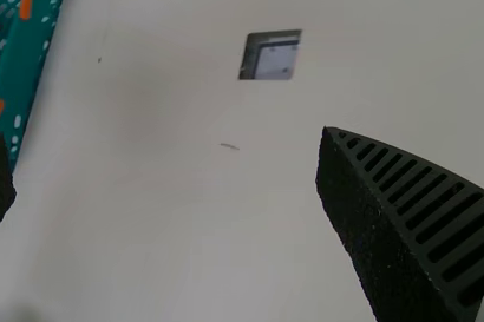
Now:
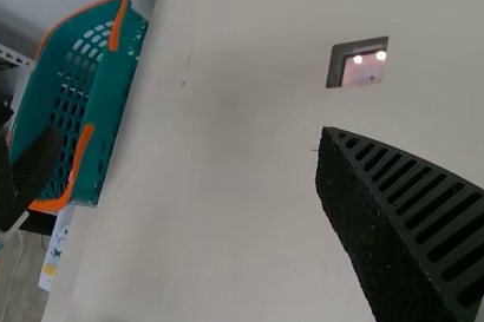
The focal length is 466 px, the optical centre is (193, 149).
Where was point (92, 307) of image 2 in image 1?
[4, 291]
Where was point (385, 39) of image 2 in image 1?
[299, 32]
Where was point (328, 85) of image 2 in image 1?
[241, 76]
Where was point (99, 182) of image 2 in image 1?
[12, 161]
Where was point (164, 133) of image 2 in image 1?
[79, 113]
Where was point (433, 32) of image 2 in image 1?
[345, 30]
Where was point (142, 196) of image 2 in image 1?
[55, 178]
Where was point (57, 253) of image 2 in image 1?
out of view
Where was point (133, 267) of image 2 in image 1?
[45, 252]
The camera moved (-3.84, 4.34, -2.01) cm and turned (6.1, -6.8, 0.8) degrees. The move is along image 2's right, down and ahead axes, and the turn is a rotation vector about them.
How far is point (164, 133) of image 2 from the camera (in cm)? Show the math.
In image 1: (79, 113)
Lens distortion: small
Corrected for the turn = (79, 113) rotated by (-6.1, 6.8, -0.8) degrees = (136, 164)
Shift in y = 164 - 133 = 31 px
Pixels from centre = 164 - 149 = 15 px
Depth = (focal length * move down - pixels from centre * move ahead) / shift = (466 * 4.34 - 15 * (-2.01)) / 31 = (2022.44 - (-30.15)) / 31 = 2052.59 / 31 = 66.2 cm
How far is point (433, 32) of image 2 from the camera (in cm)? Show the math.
In image 1: (345, 30)
Lens distortion: small
Corrected for the turn = (345, 30) rotated by (-6.1, 6.8, -0.8) degrees = (403, 75)
Shift in y = 75 - 32 = 43 px
Pixels from centre = 75 - 149 = -74 px
Depth = (focal length * move down - pixels from centre * move ahead) / shift = (466 * 4.34 - (-74) * (-2.01)) / 43 = (2022.44 - 148.74) / 43 = 1873.7 / 43 = 43.6 cm
